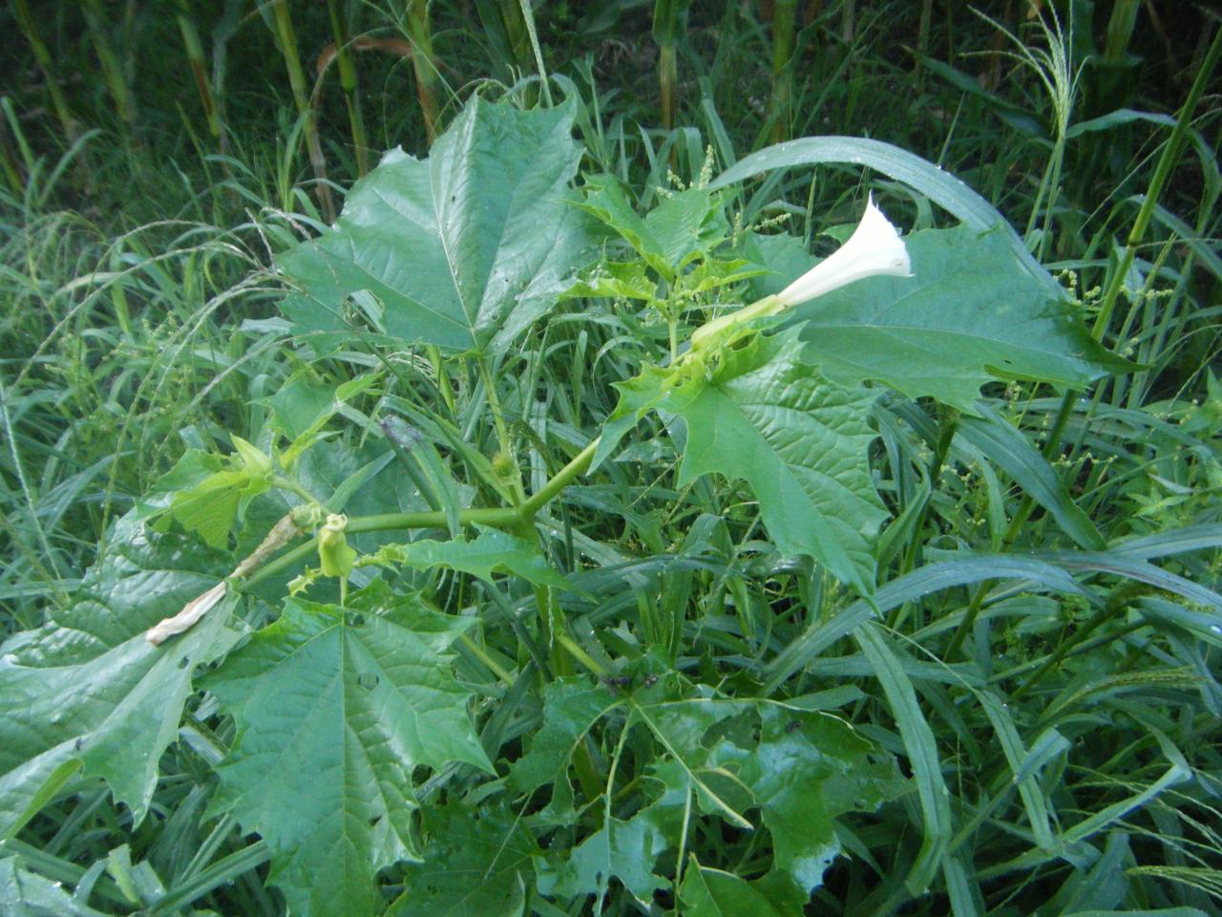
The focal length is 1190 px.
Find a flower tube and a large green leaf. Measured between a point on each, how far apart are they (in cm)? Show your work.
Flower tube: pixel (832, 271), depth ≈ 42.0 cm
Large green leaf: pixel (951, 324), depth ≈ 44.6 cm
Gap across the image ≈ 5.2 cm
Depth gap = 44.6 - 42.0 = 2.6 cm
Straight-line distance = sqrt(gap across the image^2 + depth gap^2) = sqrt(5.2^2 + 2.6^2) = 5.8 cm
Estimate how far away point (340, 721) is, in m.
0.390
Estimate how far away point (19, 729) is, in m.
0.401
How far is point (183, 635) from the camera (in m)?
0.407
